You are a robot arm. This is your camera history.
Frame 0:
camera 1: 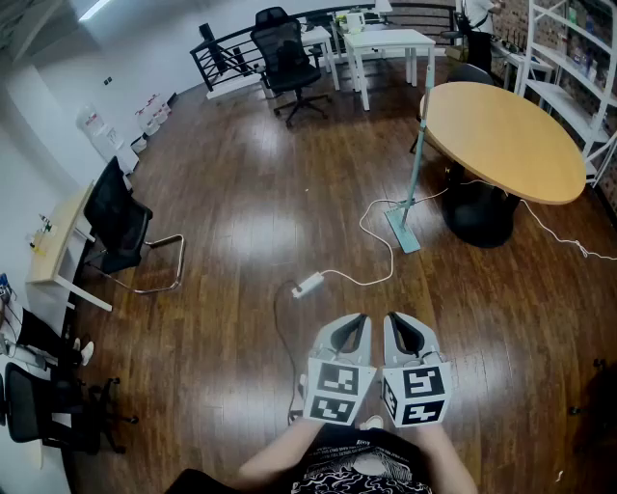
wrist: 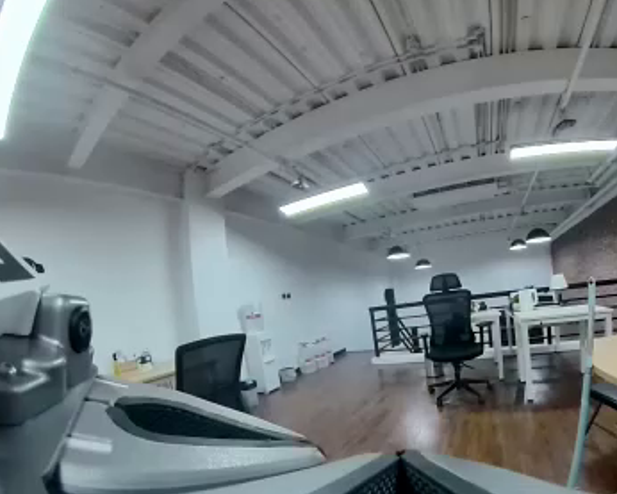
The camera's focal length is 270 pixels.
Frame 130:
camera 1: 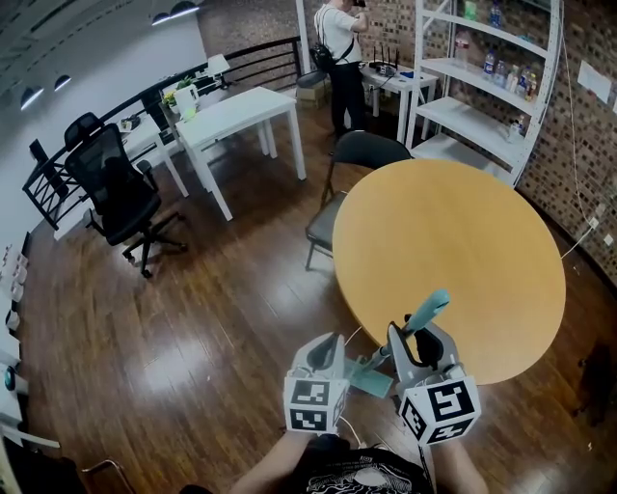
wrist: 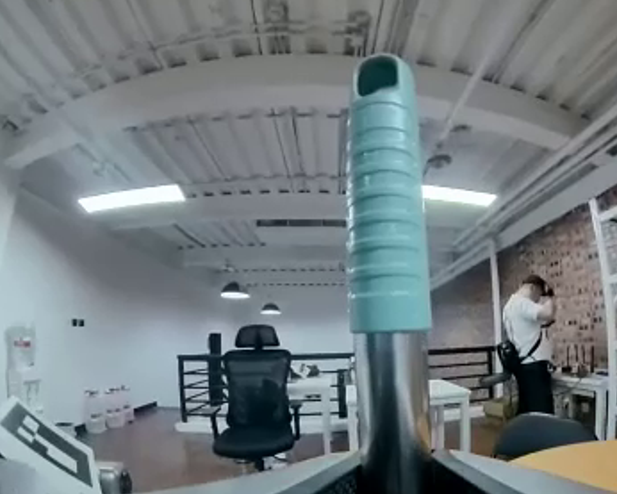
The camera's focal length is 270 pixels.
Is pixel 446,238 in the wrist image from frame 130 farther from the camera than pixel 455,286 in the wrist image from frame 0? yes
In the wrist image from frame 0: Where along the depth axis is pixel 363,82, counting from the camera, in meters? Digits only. 2.49
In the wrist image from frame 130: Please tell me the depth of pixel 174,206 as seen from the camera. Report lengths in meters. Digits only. 3.93
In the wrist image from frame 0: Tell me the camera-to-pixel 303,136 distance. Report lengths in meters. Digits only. 2.83
